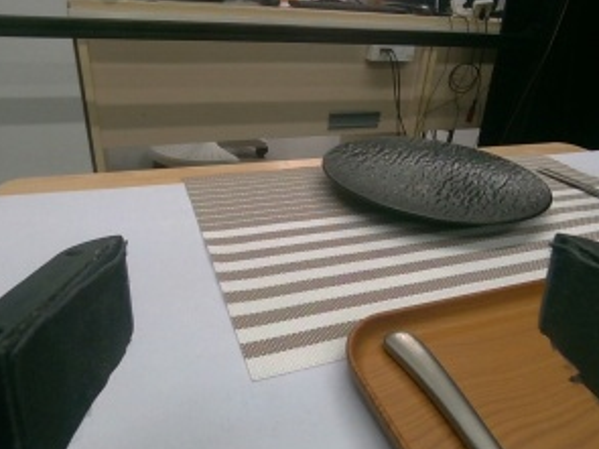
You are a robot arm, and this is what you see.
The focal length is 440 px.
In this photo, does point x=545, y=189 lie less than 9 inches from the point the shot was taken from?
no

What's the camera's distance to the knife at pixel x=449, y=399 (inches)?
I'd say 7.7 inches.

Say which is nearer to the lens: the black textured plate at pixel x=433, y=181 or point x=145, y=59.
It looks like the black textured plate at pixel x=433, y=181 is nearer.

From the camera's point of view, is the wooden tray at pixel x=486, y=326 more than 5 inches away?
yes

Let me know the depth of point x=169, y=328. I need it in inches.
Roughly 9.3 inches from the viewpoint.

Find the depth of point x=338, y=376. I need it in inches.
Approximately 8.5 inches.

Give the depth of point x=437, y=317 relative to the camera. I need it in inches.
That's 9.9 inches.

